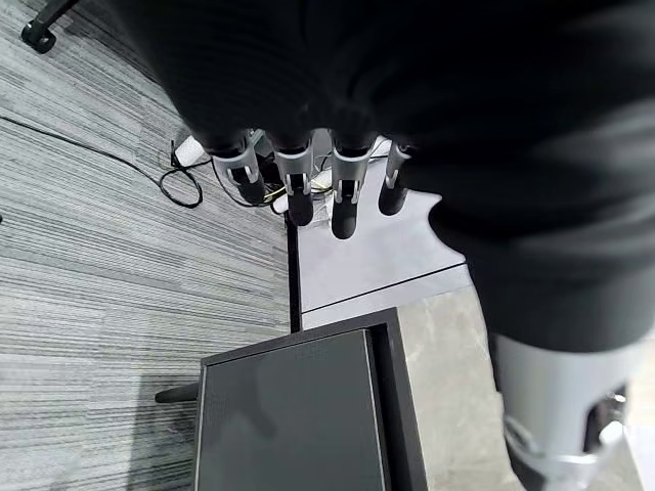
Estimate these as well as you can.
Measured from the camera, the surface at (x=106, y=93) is 792 mm away.
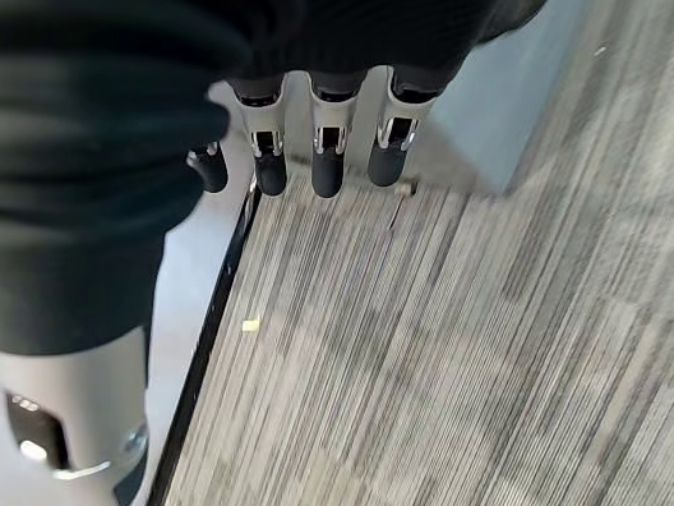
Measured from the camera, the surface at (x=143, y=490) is 1096 mm away.
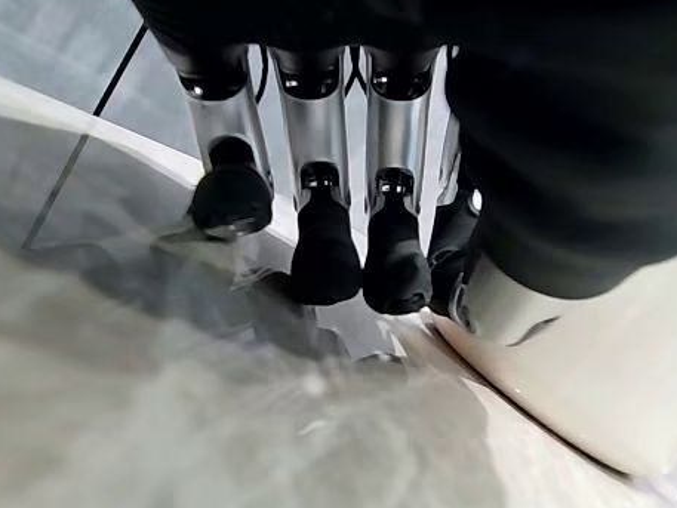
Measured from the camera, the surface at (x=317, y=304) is 128 mm away.
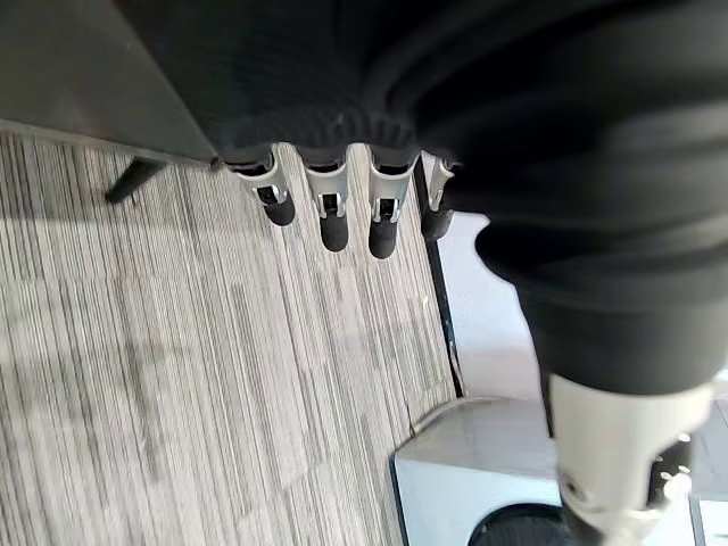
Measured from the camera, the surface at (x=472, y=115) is 54 mm away.
